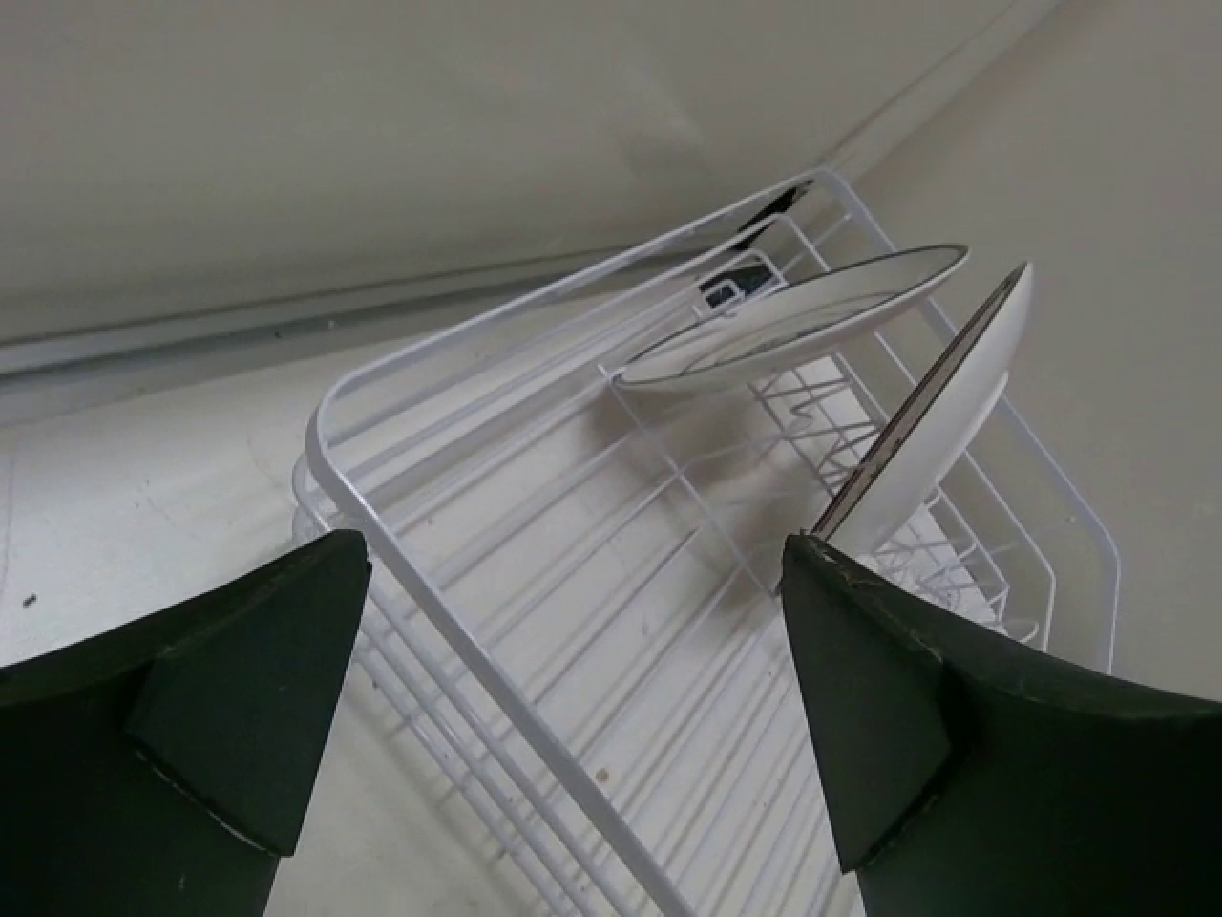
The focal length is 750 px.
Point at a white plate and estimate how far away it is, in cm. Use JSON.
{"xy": [774, 344], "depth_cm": 33.0}
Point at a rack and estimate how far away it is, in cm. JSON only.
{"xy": [575, 629], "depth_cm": 34.1}
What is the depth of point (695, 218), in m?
0.53
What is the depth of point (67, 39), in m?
0.18
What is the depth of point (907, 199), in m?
0.59
